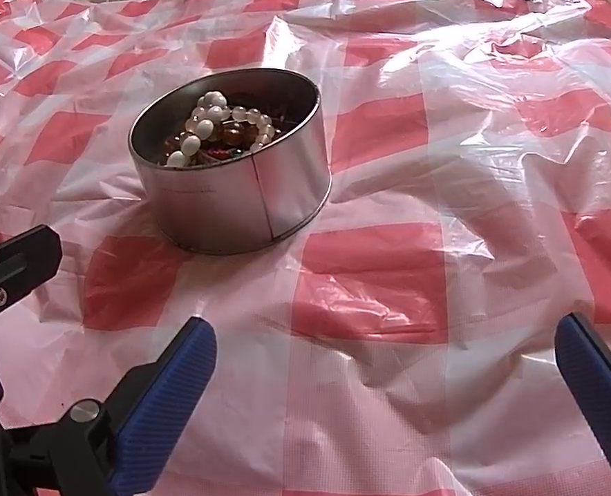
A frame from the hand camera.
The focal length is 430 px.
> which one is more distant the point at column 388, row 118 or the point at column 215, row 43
the point at column 215, row 43
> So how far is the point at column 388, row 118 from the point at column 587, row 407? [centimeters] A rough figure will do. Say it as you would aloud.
nineteen centimetres
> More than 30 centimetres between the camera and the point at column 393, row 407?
no
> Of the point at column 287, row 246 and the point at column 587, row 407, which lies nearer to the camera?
the point at column 587, row 407
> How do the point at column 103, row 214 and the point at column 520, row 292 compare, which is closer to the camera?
the point at column 520, row 292
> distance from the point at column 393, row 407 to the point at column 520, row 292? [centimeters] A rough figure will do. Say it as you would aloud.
six centimetres
